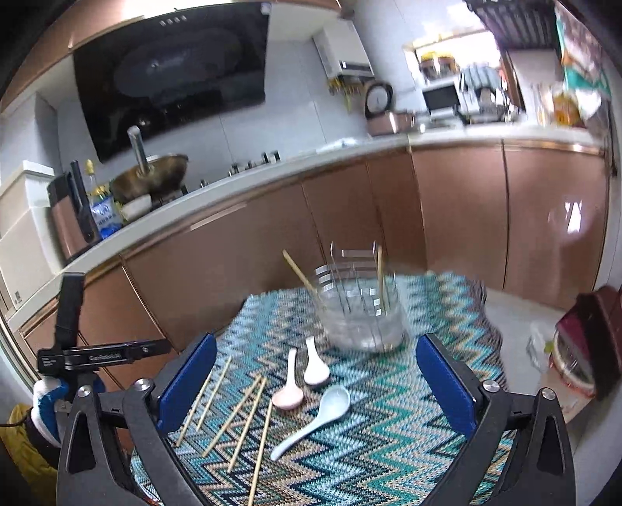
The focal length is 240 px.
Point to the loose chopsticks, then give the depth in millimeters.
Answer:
(249, 420), 316 millimeters

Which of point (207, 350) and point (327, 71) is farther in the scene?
point (327, 71)

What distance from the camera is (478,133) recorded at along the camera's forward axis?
2.134 ft

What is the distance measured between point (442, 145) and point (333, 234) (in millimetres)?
611

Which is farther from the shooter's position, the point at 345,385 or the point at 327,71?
the point at 327,71

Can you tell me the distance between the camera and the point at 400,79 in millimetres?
1212

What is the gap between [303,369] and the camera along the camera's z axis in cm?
39.7

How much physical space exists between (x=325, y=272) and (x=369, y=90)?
1428 mm

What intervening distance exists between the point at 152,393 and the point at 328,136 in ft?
5.069

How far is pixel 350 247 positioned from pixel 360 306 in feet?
1.821

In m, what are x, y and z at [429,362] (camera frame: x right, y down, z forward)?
(0.054, 0.047, 0.100)

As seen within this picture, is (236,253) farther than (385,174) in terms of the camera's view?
No

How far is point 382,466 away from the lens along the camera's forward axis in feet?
0.667

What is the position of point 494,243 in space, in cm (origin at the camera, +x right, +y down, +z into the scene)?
(75.1, -9.4, 81.1)

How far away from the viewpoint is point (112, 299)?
0.463 meters

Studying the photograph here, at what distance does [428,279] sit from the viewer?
516 mm

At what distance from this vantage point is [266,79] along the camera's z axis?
3.437ft

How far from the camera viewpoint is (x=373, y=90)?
4.032 ft
